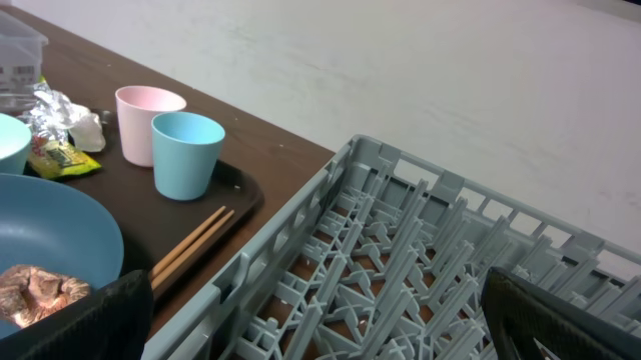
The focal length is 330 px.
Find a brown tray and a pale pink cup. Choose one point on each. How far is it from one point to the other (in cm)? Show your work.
Brown tray: at (156, 219), depth ≈ 34.0 cm
Pale pink cup: at (145, 98), depth ≈ 40.4 cm
Offset across the image ≈ 15.1 cm
Depth offset = 40.4 - 34.0 = 6.4 cm
Total distance = √(offset across the image² + depth offset²) = √(15.1² + 6.4²) = 16.4 cm
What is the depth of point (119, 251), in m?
0.24
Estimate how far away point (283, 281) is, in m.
0.32
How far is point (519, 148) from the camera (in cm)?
53.1
